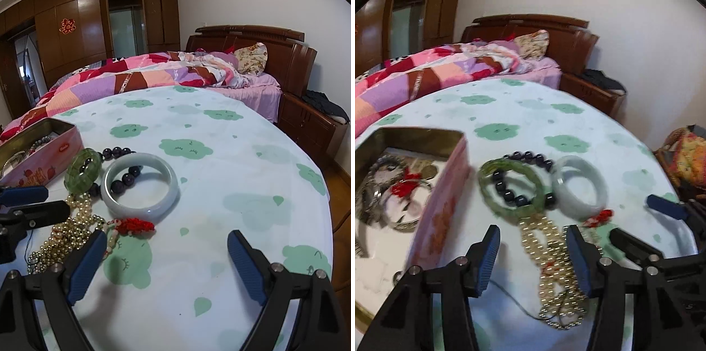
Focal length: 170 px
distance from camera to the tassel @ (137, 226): 13.0 centimeters
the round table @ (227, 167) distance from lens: 18.8 centimeters
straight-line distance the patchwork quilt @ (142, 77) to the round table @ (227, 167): 88.7 centimeters
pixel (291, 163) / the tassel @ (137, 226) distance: 19.4 centimeters
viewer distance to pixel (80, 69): 148.4 centimeters
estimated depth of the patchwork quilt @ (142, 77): 84.8 centimeters
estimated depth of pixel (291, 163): 18.2 centimeters
